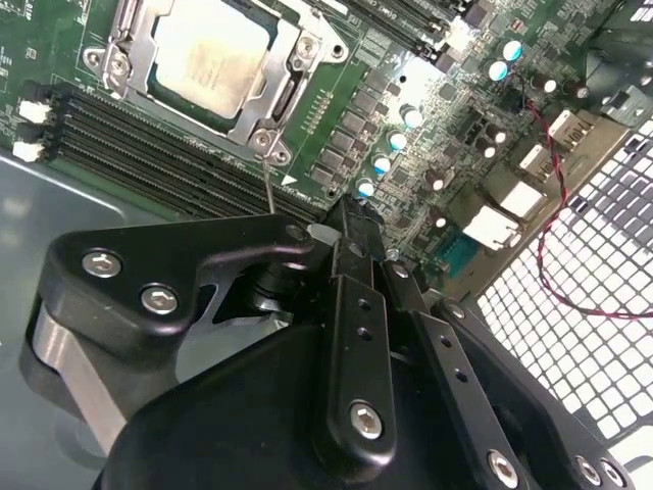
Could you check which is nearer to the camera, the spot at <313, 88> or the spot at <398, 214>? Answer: I'd say the spot at <313, 88>.
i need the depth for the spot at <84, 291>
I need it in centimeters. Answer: Approximately 6.4 cm.
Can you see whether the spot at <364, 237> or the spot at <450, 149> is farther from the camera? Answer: Looks like the spot at <450, 149>.
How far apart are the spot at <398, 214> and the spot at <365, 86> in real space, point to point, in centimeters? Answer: Roughly 7.0 cm in a straight line.
